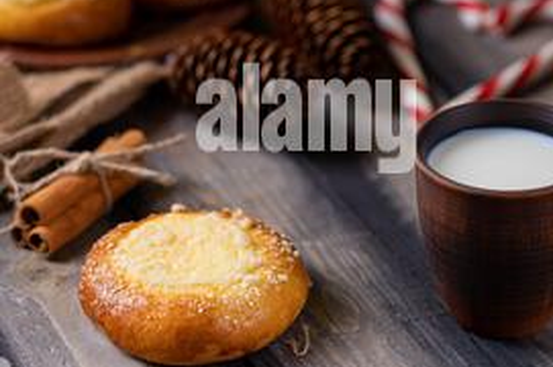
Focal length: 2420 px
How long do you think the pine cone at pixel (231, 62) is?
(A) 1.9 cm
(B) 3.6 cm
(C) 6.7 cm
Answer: C
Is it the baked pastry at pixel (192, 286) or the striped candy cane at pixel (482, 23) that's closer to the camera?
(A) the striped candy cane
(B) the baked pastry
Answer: B
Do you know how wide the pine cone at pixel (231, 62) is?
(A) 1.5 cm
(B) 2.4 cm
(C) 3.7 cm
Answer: C
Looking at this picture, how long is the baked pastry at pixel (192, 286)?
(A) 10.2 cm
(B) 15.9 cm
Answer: A
